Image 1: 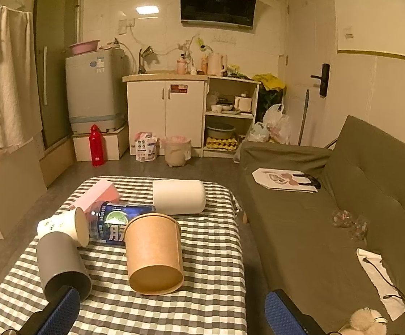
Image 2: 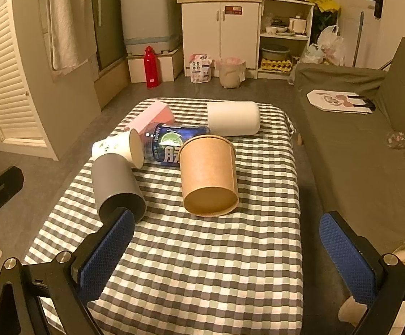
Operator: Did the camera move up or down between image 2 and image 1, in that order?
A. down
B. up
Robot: B. up
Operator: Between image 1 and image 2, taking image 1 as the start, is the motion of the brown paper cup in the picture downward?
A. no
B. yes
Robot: A. no
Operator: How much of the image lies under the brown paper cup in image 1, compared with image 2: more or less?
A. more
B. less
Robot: B. less
